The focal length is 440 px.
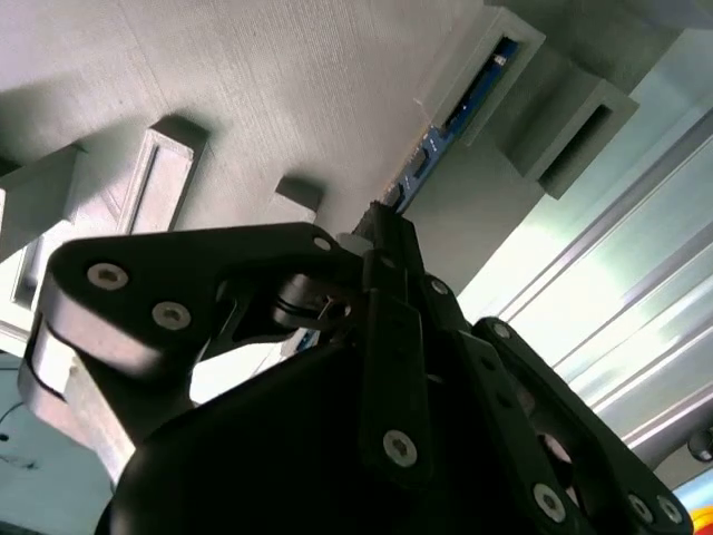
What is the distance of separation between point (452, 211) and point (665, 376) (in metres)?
0.150

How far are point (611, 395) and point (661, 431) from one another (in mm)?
44

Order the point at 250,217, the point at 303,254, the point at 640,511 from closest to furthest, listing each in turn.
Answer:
the point at 640,511 → the point at 303,254 → the point at 250,217

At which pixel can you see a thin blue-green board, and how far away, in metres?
[418,167], 0.150 metres

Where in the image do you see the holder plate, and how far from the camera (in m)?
(280, 90), 0.150 m

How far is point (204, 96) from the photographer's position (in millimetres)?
151

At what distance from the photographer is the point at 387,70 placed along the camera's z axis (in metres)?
0.145

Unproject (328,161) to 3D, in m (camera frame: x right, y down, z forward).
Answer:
(-0.010, -0.038, 0.162)

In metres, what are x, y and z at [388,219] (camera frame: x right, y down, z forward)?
(0.011, -0.015, 0.151)

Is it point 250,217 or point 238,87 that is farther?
point 250,217

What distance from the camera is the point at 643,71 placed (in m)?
0.143

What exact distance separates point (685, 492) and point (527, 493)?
8.34 inches

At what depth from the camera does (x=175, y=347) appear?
0.071 meters

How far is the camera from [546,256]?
0.611 feet

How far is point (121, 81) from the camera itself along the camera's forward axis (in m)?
0.150

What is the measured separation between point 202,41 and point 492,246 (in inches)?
5.11

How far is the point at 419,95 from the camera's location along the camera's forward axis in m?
0.145

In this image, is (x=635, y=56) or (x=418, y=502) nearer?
(x=418, y=502)

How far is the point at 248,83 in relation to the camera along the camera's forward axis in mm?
149
